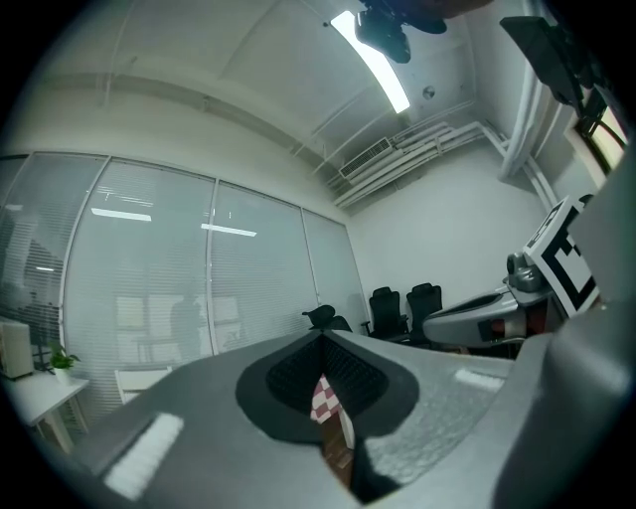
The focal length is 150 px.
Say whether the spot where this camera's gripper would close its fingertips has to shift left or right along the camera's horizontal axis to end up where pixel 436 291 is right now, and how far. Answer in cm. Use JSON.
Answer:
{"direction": "right", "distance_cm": 159.6}

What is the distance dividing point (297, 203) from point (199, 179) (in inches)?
45.59

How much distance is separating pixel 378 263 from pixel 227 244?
214.3cm

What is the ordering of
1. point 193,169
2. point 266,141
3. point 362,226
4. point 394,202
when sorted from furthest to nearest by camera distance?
point 362,226, point 394,202, point 266,141, point 193,169

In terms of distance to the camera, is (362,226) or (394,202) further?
(362,226)

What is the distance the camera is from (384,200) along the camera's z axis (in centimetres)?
243.9

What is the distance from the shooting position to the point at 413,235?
205.9cm

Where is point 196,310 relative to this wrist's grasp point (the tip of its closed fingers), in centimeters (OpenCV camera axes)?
(-81.2, 31.0, 67.1)

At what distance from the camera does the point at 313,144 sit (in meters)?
1.944

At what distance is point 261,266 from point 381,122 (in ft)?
8.524

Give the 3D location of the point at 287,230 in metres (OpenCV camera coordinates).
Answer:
(-0.353, -0.277, 1.624)

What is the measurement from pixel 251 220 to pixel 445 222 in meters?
2.510

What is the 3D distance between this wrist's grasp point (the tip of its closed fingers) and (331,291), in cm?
174.2

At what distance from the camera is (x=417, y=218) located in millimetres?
2036

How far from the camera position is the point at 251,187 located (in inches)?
55.68

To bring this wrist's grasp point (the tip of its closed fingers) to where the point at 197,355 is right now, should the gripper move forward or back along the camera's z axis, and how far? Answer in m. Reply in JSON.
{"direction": "forward", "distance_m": 0.566}

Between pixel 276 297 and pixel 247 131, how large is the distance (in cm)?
223.2

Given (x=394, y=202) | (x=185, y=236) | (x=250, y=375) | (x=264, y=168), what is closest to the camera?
(x=250, y=375)

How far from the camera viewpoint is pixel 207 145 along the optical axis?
3.747 feet

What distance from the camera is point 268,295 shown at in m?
1.214

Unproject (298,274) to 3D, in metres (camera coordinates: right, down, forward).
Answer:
(-0.216, 0.206, 1.526)

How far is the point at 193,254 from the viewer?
87.6 cm

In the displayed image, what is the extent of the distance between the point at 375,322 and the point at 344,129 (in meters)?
2.986

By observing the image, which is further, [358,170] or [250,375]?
[358,170]

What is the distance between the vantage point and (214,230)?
1.043 m

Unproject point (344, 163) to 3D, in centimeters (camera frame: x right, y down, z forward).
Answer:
(45.0, -166.6, 245.2)

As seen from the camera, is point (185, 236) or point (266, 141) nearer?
point (185, 236)
